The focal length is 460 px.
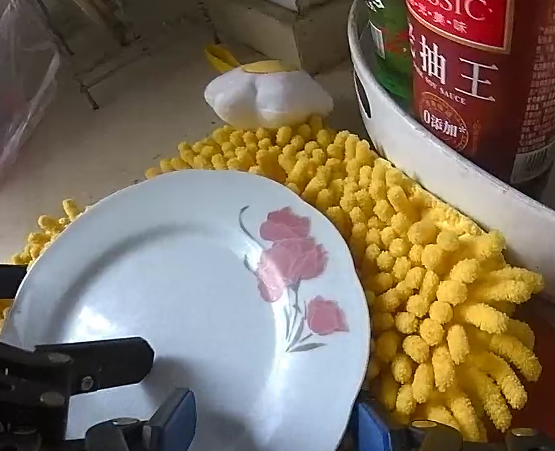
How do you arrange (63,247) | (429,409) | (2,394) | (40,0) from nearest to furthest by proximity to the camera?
(2,394) → (429,409) → (63,247) → (40,0)

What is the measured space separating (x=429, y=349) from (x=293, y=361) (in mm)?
48

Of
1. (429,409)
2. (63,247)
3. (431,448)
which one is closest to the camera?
(431,448)

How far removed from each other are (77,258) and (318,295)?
0.414 ft

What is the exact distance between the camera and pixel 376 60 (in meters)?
0.219

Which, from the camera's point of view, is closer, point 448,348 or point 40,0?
point 448,348

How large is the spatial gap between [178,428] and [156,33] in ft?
1.067

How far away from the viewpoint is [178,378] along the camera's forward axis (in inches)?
6.76

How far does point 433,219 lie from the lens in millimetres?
171

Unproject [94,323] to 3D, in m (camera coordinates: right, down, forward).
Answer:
(-0.085, 0.044, 0.198)

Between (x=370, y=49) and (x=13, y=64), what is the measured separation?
0.848ft

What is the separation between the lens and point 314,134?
0.238 metres

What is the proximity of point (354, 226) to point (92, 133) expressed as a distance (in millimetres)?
240

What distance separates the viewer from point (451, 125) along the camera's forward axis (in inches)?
6.11

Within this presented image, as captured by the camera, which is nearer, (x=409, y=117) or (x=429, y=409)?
(x=429, y=409)

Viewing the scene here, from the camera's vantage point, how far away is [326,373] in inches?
5.90

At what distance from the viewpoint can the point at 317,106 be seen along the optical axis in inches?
9.40

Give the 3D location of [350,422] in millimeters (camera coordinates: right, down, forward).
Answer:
(24, 63, 138)

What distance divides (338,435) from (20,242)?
0.826 feet

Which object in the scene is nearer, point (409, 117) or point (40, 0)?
point (409, 117)

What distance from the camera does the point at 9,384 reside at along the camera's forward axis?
0.347 feet

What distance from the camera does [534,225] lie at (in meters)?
0.139

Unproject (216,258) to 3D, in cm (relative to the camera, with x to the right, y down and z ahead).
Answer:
(-2.7, 1.4, 20.1)
